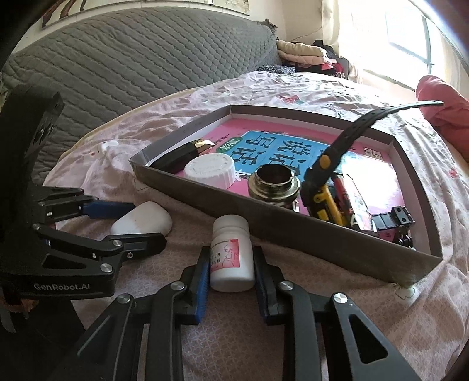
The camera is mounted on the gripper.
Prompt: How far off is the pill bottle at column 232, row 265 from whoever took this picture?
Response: 93 millimeters

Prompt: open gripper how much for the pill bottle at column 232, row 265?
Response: 24 millimeters

